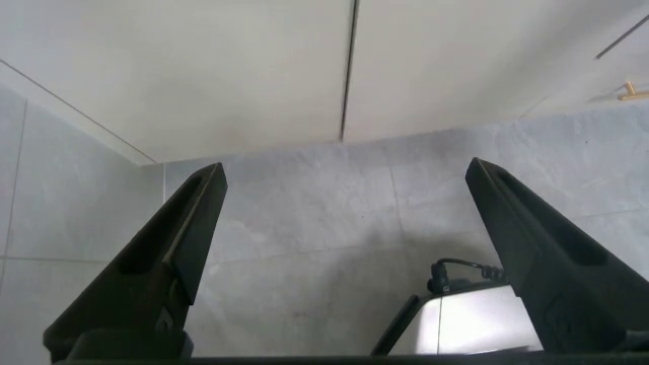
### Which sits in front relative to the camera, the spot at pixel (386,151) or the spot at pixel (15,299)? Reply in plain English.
From the camera's viewpoint, the closer of the spot at pixel (386,151) and the spot at pixel (15,299) is the spot at pixel (15,299).

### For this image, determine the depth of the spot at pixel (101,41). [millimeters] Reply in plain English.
The depth of the spot at pixel (101,41) is 331 mm.

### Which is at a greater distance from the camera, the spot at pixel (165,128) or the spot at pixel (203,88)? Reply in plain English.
In terms of distance to the camera, between the spot at pixel (165,128) and the spot at pixel (203,88) the larger belongs to the spot at pixel (165,128).

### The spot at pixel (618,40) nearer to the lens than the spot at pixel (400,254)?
Yes.

